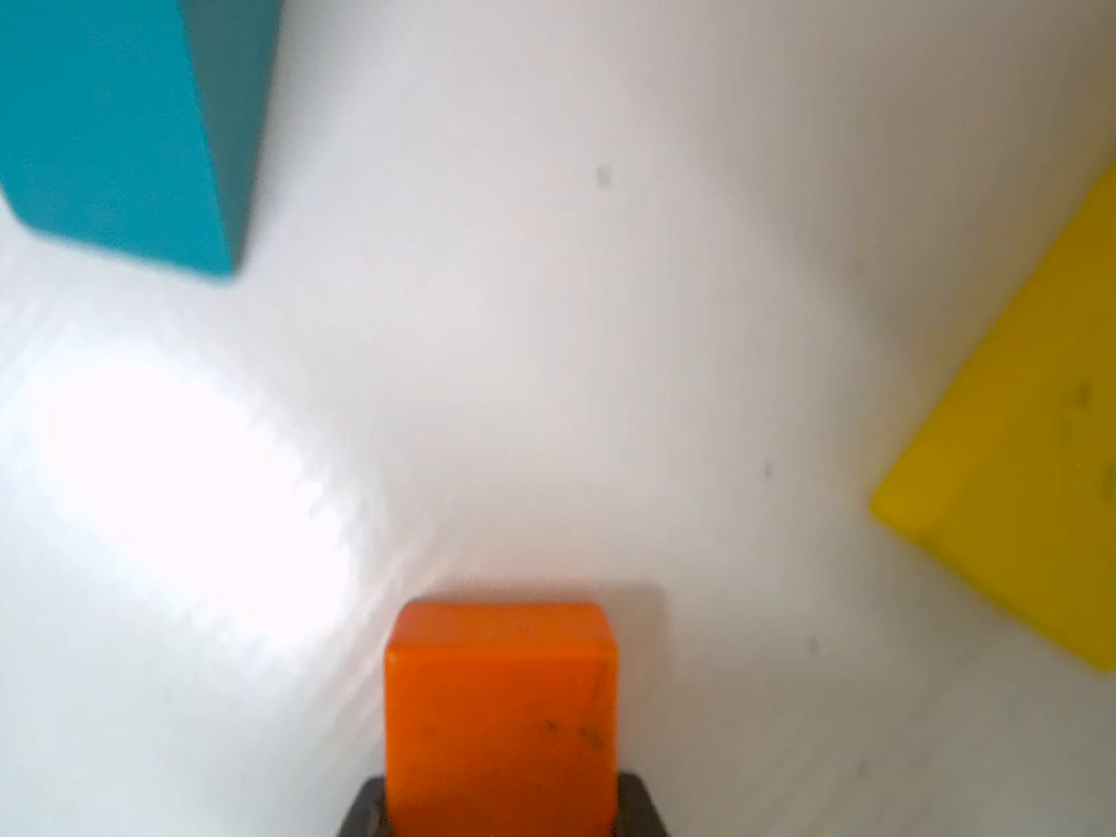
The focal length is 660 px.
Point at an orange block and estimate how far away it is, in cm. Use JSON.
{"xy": [501, 675], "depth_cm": 7.7}
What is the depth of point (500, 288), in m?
0.09
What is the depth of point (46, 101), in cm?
7.1
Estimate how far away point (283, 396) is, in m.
0.09
